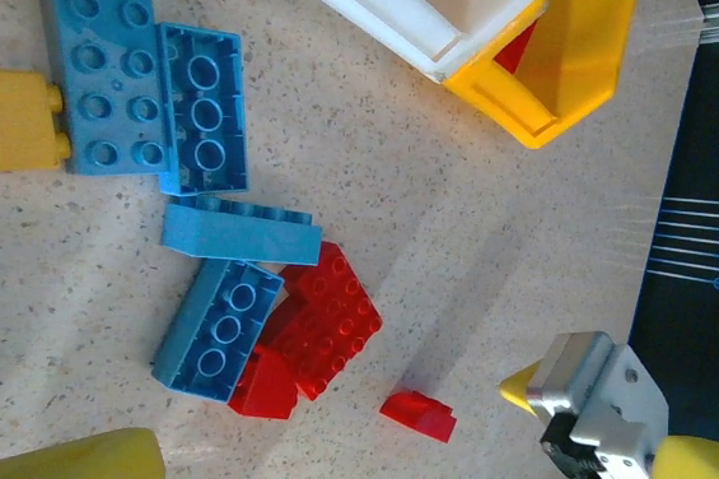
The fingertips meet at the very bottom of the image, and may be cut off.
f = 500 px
Is 300mm more than the distance from the fingertips to the blue lego located at 210,227? Return a boolean.
=> True
How far up or down in the gripper frame must the TCP shift to be aligned with the small yellow plastic brick located at 26,143?
=> Up 38mm
The blue brick located at 210,340 is how far from the camera?
=> 224mm
